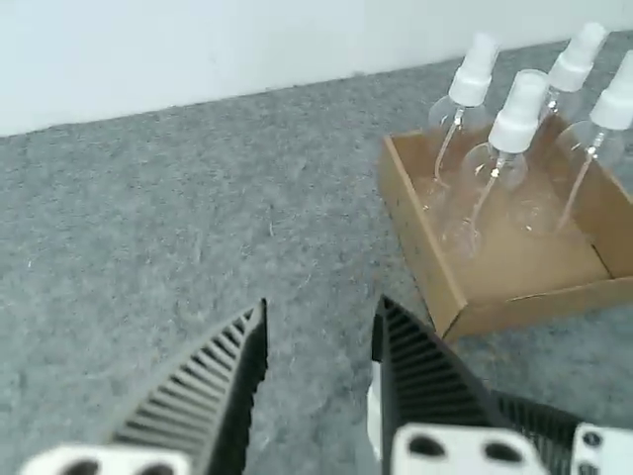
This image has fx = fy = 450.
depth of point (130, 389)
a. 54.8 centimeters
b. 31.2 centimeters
b
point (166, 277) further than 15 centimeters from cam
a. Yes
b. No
a
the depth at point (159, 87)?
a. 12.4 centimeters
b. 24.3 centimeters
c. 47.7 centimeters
c
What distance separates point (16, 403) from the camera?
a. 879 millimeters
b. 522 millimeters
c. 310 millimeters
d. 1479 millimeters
c
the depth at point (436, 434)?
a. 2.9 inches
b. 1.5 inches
a
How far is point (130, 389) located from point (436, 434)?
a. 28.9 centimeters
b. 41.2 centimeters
a
